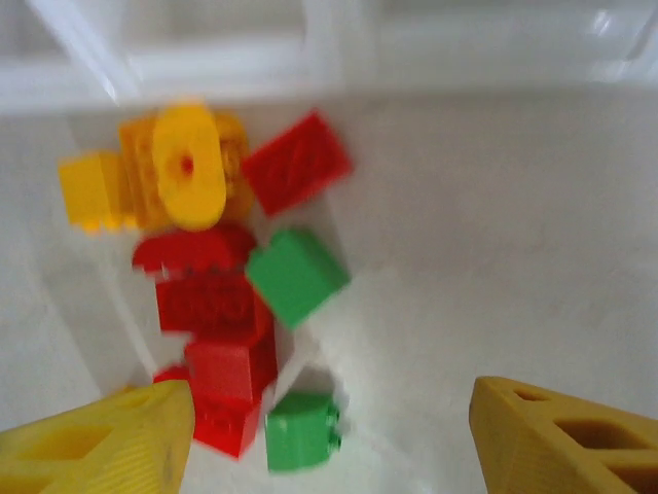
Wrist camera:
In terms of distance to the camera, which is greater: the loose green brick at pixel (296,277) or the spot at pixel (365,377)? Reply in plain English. The more distant is the spot at pixel (365,377).
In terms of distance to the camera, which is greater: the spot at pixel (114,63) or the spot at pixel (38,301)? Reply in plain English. The more distant is the spot at pixel (38,301).
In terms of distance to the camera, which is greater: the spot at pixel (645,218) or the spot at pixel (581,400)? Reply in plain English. The more distant is the spot at pixel (645,218).
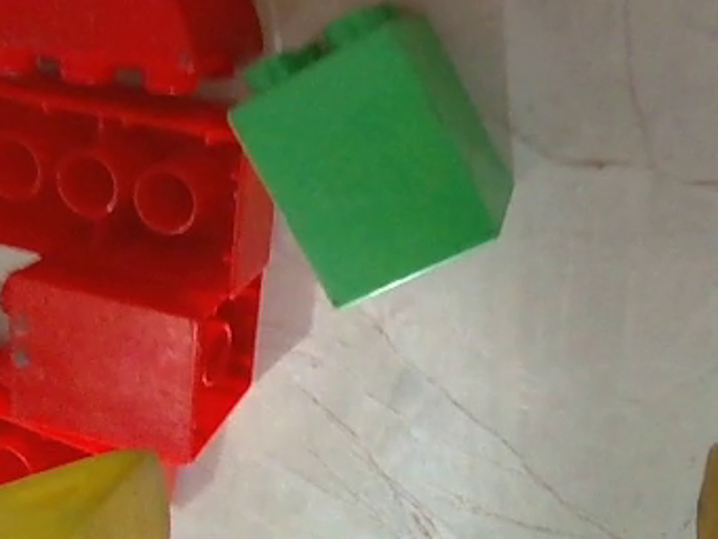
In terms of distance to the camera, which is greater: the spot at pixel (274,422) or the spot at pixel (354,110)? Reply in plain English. The more distant is the spot at pixel (274,422).
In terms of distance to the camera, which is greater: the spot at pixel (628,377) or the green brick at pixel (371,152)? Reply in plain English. The more distant is the spot at pixel (628,377).
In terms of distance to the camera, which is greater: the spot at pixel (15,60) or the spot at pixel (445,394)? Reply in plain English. The more distant is the spot at pixel (445,394).
